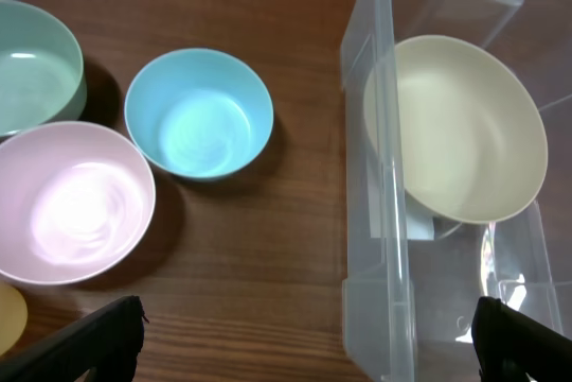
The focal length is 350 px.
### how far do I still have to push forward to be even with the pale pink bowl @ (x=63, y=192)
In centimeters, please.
Around 18.1 centimeters to go.

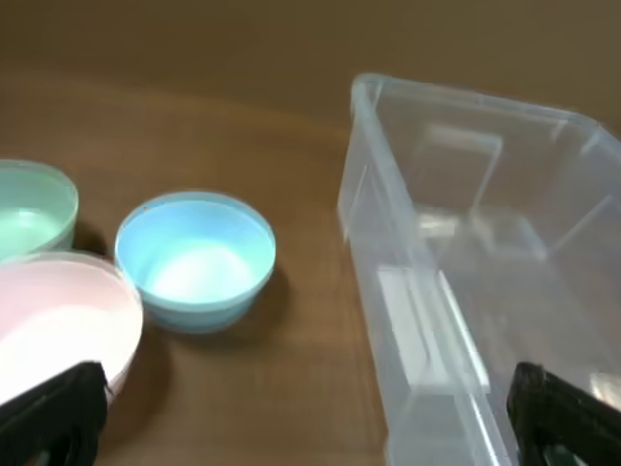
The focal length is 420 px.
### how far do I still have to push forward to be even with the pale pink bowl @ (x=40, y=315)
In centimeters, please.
Around 16.4 centimeters to go.

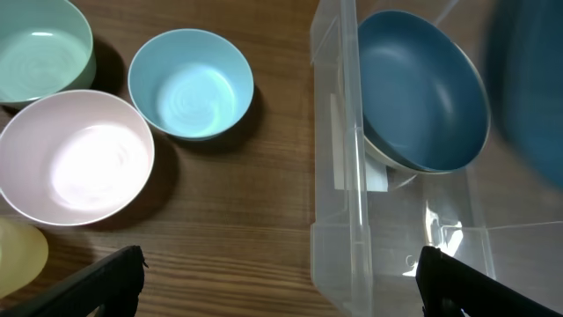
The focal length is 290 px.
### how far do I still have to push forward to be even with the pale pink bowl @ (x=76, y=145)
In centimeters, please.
Around 18.5 centimeters to go.

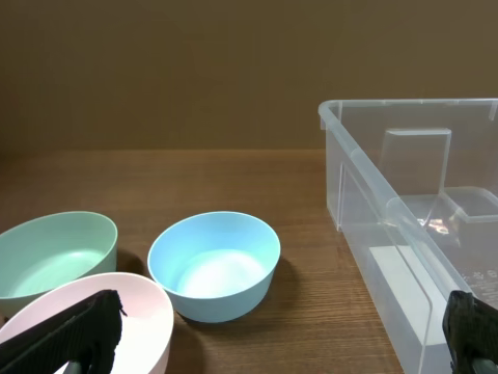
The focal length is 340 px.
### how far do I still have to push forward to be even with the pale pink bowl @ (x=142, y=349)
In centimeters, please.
Around 11.0 centimeters to go.

